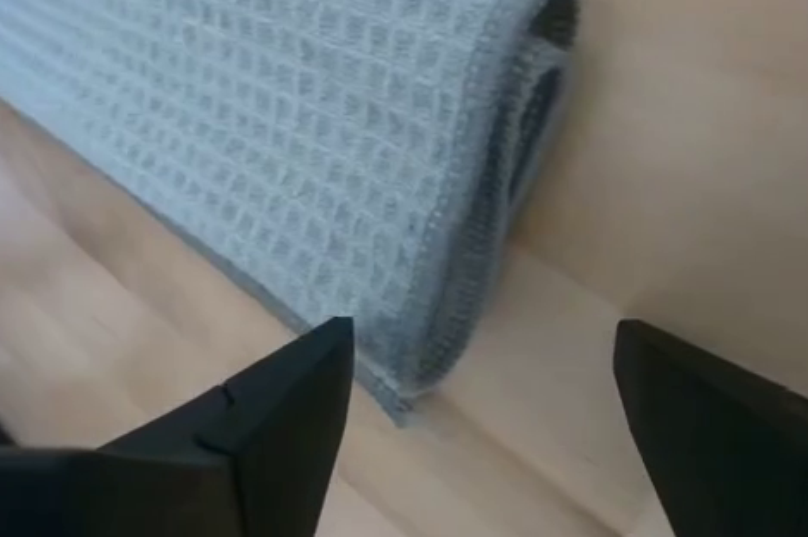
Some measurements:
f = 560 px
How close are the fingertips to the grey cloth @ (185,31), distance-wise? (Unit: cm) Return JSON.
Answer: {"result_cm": 10.6}
